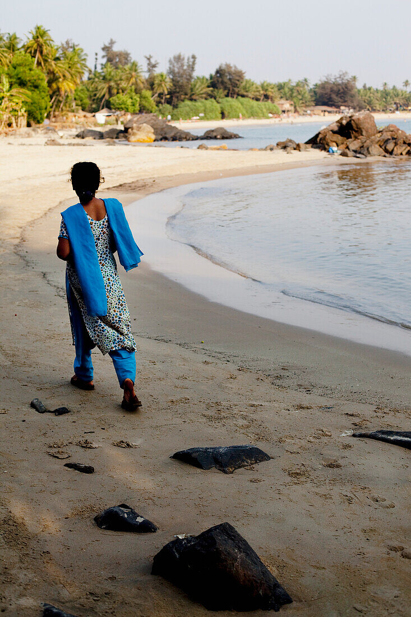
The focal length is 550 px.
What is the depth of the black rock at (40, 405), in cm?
354.7
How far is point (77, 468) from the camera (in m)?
2.797
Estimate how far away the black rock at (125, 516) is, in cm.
233.6
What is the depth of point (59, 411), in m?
3.523
